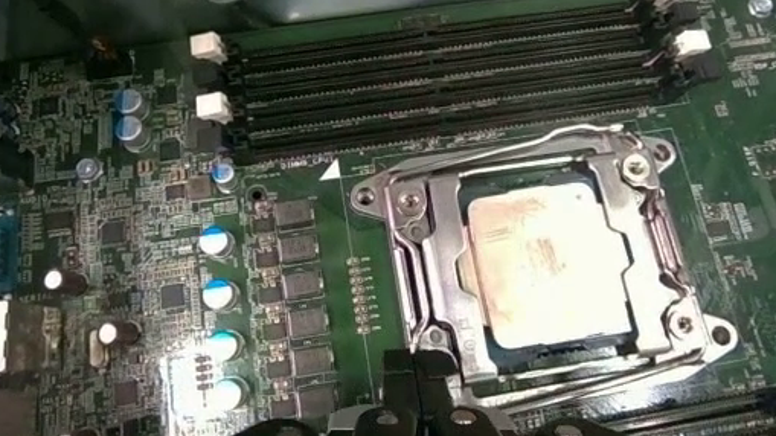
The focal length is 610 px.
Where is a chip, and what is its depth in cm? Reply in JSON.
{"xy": [299, 247], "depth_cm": 17.1}
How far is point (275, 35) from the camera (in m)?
0.199
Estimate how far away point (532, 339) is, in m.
0.163
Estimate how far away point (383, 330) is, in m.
0.170
